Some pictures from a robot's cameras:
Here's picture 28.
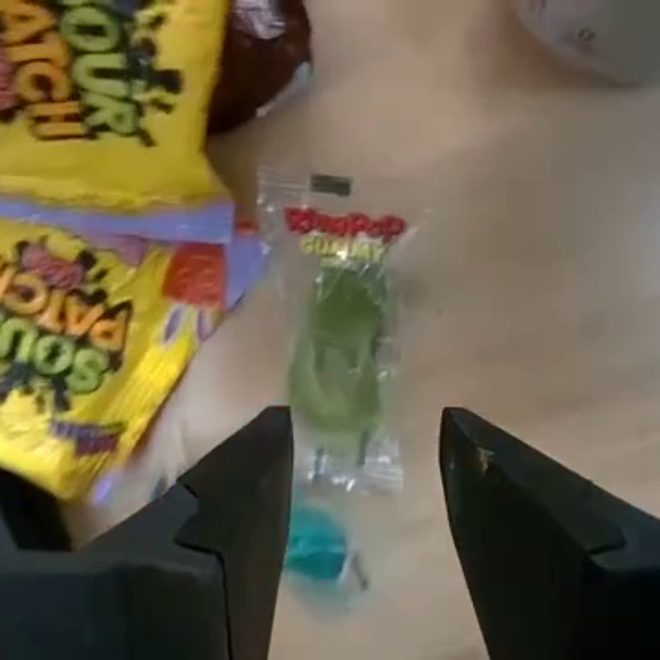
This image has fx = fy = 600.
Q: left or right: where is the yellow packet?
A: Left
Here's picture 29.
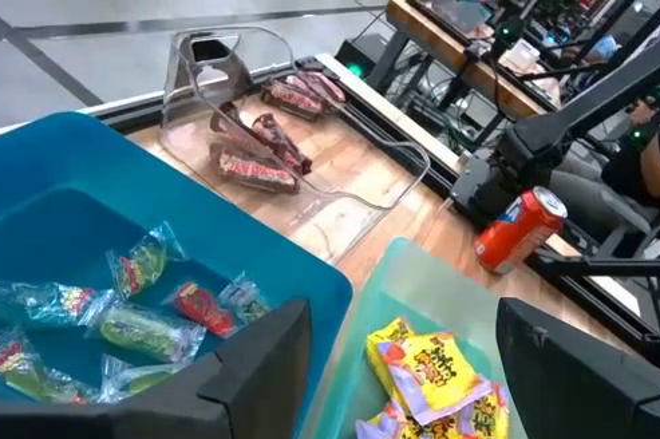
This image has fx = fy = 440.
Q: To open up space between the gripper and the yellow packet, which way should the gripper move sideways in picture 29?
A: Left
